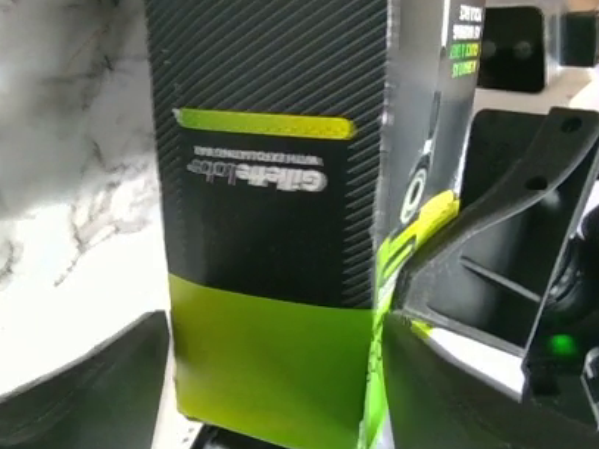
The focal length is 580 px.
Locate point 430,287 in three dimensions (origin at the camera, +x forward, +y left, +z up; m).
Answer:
(0.188, -0.043, -0.021)

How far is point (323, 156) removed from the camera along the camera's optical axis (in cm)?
11.5

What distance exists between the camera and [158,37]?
0.12m

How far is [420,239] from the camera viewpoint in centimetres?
17.2

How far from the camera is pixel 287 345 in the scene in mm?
131

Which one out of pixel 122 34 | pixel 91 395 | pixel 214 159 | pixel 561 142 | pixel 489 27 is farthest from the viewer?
pixel 489 27

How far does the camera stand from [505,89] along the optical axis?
0.28 m

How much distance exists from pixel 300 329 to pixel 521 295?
0.12 metres

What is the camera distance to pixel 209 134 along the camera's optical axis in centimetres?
12.2

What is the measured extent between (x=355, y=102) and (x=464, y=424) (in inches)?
2.42

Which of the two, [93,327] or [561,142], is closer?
[561,142]

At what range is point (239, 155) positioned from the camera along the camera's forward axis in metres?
0.12

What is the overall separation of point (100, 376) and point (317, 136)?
0.196 ft

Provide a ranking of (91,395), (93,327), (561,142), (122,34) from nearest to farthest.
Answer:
(91,395), (122,34), (561,142), (93,327)

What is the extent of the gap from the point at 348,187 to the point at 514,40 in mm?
186

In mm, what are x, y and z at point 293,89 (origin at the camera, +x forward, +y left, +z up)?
(113, 1, 26)

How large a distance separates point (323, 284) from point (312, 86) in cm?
4.1

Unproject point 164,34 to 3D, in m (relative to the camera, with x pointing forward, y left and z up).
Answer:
(0.119, 0.028, 0.039)

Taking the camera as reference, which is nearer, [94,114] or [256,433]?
[256,433]

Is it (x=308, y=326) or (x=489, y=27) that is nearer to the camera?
(x=308, y=326)

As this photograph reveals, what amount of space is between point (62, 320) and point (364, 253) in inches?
5.77

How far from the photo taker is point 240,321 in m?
0.13

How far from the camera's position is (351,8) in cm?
10.5
